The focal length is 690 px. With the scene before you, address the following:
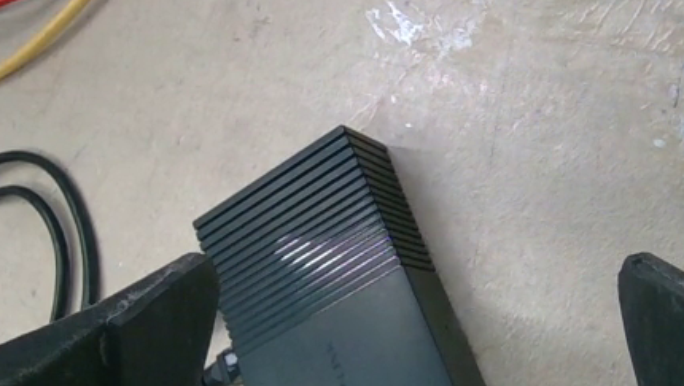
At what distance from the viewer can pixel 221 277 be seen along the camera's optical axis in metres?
0.231

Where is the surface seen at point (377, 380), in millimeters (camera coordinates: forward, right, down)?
(195, 11, 53)

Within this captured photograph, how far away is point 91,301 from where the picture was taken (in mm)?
295

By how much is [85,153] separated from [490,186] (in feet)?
0.631

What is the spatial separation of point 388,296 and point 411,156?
0.185ft

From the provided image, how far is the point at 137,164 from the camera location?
0.995 ft

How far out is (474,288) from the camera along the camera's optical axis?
21.3 cm

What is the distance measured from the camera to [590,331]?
19.2 centimetres

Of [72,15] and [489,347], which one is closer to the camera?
[489,347]

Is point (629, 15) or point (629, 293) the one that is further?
point (629, 15)

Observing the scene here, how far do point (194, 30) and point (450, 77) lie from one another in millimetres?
124

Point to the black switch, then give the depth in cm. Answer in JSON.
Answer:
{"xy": [374, 361], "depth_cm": 19.7}

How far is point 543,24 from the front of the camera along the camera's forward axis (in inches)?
8.63

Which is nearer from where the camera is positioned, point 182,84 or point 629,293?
point 629,293

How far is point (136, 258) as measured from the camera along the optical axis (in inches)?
11.48

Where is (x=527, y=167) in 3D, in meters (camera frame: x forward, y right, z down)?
(0.212, 0.059, -0.008)

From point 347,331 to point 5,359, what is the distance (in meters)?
0.120

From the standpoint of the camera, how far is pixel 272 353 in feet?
0.707
